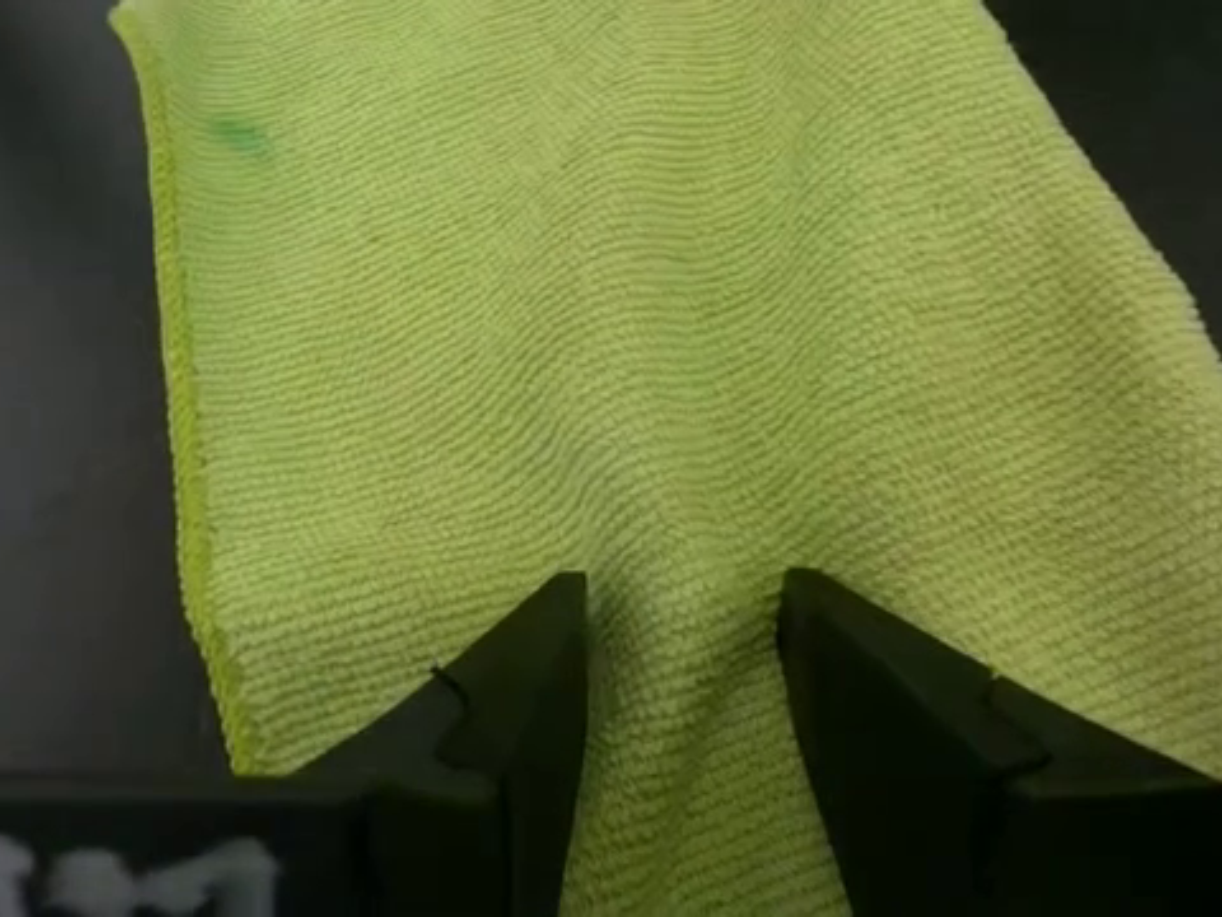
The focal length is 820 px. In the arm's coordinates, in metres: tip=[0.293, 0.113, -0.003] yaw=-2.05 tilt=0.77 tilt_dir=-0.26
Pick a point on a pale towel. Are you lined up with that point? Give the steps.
Pale towel: at (678, 714)
Where the gripper would land if lowered vertically: (684, 598)
Gap right in the picture ≈ -0.001 m
Gap up in the picture ≈ -0.014 m
Picture right, in the arm's axes = (cos(yaw), sin(yaw)) = (cos(-2.05), sin(-2.05)) = (-0.461, -0.887)
Picture up, in the arm's axes = (-sin(yaw), cos(yaw)) = (0.887, -0.461)
Move = gap right × picture right + gap up × picture up = -0.001 × (-0.461, -0.887) + (-0.014) × (0.887, -0.461) = (-0.012, 0.007) m
New position = tip + move = (0.293, 0.113) + (-0.012, 0.007) = (0.281, 0.120) m
Distance to move = √((-0.012)² + 0.007²) = 0.014 m
Lined up (within 0.02 m)? 0.014 < 0.02, so yes
